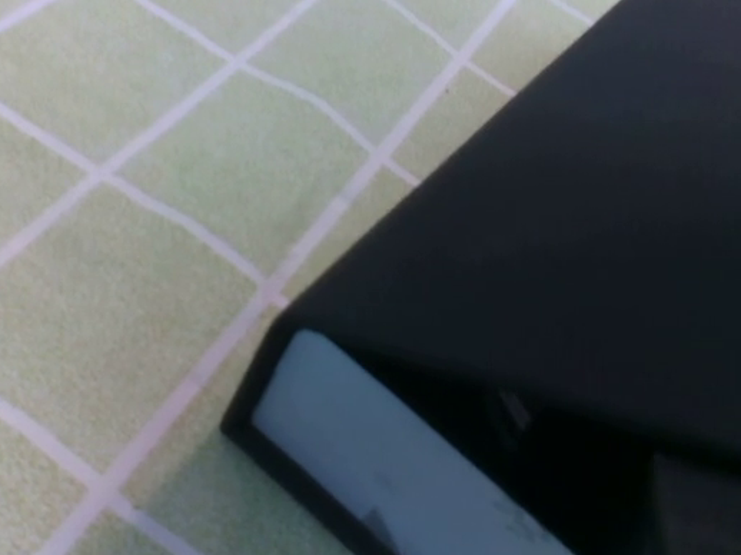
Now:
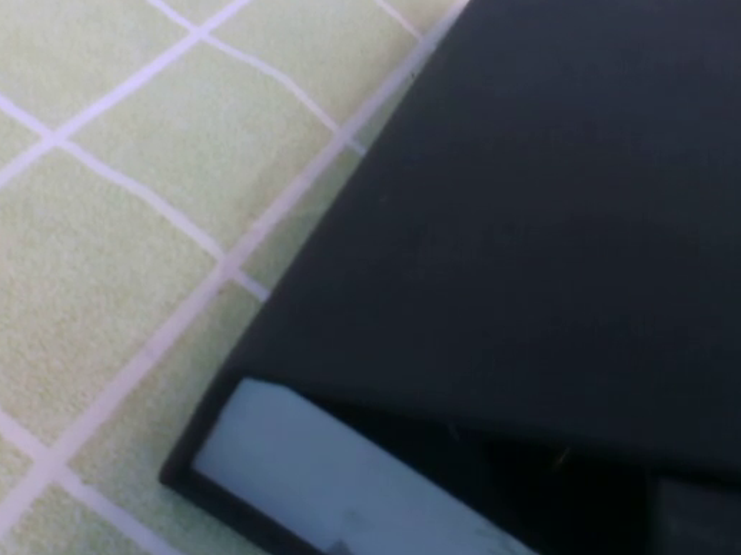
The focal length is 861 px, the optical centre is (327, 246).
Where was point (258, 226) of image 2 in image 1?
[297, 251]
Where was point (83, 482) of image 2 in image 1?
[135, 507]
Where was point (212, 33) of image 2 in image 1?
[249, 62]
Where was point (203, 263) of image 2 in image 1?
[245, 289]
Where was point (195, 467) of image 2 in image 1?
moved
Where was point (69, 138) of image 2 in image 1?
[114, 172]
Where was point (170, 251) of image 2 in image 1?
[213, 278]
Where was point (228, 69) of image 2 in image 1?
[265, 96]
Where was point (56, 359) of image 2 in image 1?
[106, 389]
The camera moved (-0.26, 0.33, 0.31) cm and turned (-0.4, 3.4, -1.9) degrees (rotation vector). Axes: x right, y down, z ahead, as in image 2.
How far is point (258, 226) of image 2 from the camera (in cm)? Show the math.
Same point in image 1: (297, 251)
Lens distortion: small
Corrected for the turn = (297, 251) rotated by (0.4, -3.4, 1.9) degrees = (246, 243)
Disparity in y = 243 - 226 = 17 px
Pixels from centre = 243 - 246 = -3 px
Depth = (focal length * move down - pixels from centre * move ahead) / disparity = (861 * 0.33 - (-3) * 0.31) / 17 = (284.13 - (-0.93)) / 17 = 285.06 / 17 = 16.8 cm
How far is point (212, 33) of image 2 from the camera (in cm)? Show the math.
Same point in image 1: (249, 62)
Lens distortion: small
Corrected for the turn = (249, 62) rotated by (0.4, -3.4, 1.9) degrees = (203, 51)
Disparity in y = 51 - 33 = 18 px
Pixels from centre = 51 - 246 = -195 px
Depth = (focal length * move down - pixels from centre * move ahead) / disparity = (861 * 0.33 - (-195) * 0.31) / 18 = (284.13 - (-60.45)) / 18 = 344.58 / 18 = 19.1 cm
